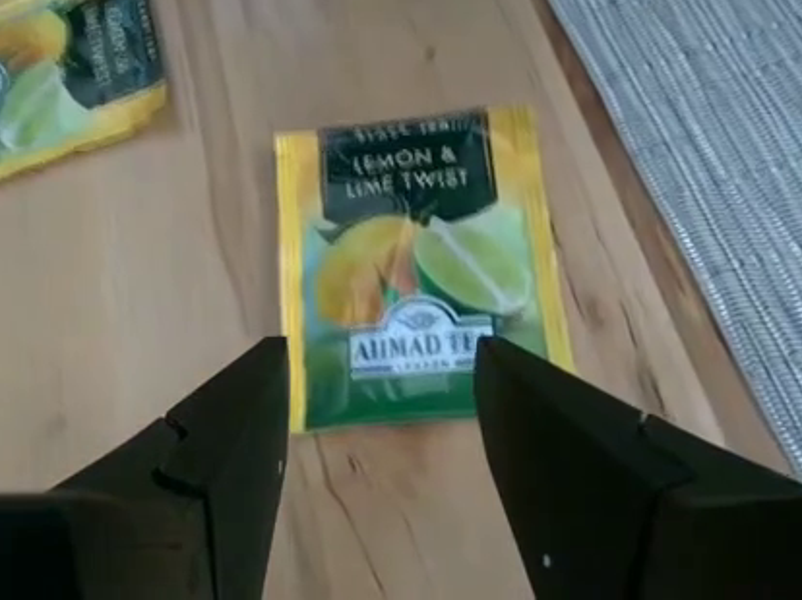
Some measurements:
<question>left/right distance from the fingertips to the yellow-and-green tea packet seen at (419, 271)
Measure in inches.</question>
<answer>right 0.4 inches</answer>
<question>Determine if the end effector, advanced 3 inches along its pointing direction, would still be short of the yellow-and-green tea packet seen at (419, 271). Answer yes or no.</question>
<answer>no</answer>
